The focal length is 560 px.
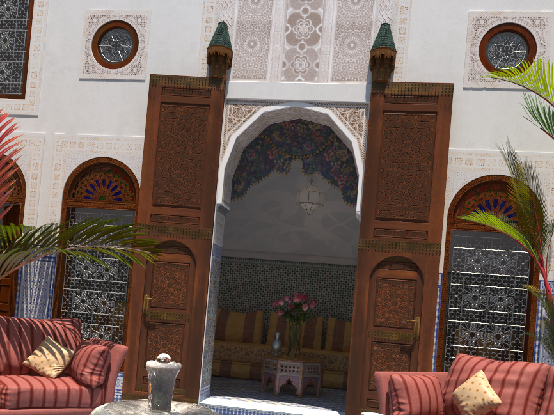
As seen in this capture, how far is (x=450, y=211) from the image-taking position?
4.02m

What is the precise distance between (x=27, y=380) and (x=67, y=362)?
27 cm

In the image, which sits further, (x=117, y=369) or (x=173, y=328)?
(x=173, y=328)

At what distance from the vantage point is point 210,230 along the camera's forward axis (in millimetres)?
4190

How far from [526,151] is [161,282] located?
277 cm

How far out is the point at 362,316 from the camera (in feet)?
12.8

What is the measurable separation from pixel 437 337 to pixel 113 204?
2635mm

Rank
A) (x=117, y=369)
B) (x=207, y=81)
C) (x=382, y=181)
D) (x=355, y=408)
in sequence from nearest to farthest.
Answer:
(x=117, y=369), (x=355, y=408), (x=382, y=181), (x=207, y=81)

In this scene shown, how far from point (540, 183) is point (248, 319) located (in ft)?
11.1

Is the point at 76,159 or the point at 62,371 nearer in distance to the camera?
the point at 62,371

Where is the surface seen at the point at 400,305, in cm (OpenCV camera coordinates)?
(87, 69, 389)

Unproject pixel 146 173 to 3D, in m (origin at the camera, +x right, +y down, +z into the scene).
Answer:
(-0.98, -0.25, 4.30)

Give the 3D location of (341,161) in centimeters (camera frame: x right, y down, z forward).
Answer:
(50, -35, 450)

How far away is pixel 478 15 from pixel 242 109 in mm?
1812

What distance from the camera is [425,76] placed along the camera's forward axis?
4.24 metres

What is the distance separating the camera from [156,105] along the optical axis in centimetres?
440

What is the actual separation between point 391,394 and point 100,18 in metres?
3.68

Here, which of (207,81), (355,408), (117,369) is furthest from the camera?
(207,81)

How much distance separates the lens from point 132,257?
11.1 feet

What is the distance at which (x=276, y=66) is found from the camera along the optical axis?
14.5ft

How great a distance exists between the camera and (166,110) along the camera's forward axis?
439 centimetres

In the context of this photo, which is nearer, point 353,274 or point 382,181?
point 382,181

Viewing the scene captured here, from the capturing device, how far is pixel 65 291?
445 centimetres
